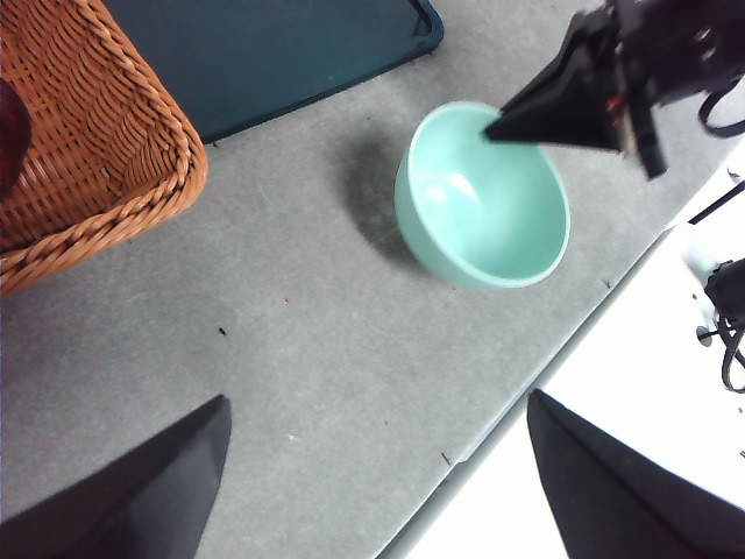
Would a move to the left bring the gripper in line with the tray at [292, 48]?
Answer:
Yes
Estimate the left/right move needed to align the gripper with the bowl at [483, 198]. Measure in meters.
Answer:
Right 0.074 m
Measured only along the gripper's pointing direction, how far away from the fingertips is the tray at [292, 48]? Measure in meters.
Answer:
0.319 m
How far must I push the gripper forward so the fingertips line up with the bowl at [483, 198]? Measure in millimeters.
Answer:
280 mm
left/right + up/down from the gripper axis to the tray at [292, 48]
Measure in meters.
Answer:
Left 0.066 m, up 0.094 m
